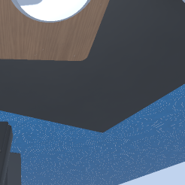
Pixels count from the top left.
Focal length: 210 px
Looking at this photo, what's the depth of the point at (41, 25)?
0.288 m

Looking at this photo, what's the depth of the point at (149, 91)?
0.498 m

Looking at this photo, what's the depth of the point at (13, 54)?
0.317 m

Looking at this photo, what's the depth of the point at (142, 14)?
0.320 m

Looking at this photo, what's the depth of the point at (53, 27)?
0.296 m

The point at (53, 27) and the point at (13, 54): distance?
0.079 m

